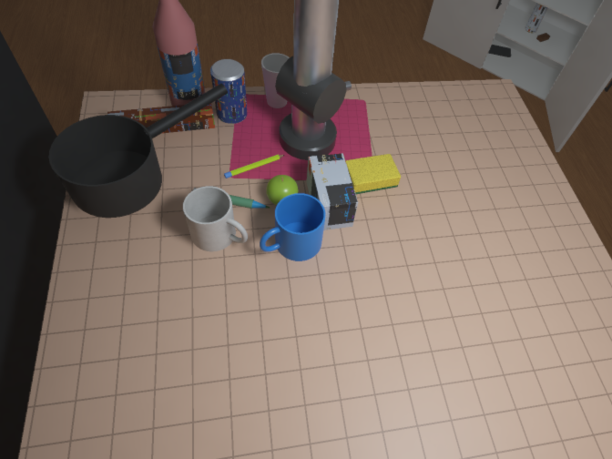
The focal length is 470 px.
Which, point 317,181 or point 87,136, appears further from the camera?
point 87,136

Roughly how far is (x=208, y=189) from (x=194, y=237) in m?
0.086

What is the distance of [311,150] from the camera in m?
0.961

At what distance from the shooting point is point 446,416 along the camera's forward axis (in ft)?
2.333

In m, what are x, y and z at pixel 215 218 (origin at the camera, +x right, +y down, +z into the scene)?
(-0.168, -0.022, 0.892)

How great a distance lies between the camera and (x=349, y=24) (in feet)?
7.665

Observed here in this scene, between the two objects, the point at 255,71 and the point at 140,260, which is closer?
the point at 140,260

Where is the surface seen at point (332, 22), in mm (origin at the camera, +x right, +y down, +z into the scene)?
(44, -337, 764)

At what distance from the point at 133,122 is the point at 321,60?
1.208 feet

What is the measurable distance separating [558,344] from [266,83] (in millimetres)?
767

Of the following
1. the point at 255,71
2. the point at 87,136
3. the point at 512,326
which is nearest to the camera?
the point at 512,326

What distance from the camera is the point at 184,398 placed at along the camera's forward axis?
714mm

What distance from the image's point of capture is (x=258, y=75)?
2.080m

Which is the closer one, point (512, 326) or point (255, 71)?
point (512, 326)

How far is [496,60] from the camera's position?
2.235 metres

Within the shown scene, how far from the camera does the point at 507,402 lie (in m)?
0.726

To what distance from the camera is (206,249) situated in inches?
33.45

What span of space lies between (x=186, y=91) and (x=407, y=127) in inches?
19.16

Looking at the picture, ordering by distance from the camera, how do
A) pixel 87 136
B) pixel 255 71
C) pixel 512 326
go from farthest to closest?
pixel 255 71
pixel 87 136
pixel 512 326

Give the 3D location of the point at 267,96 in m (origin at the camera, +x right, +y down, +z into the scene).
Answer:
(-0.085, -0.296, 1.057)

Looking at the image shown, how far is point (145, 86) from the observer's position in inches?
78.60

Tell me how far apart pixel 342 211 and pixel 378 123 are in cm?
31.4

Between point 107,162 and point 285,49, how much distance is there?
1.454 meters
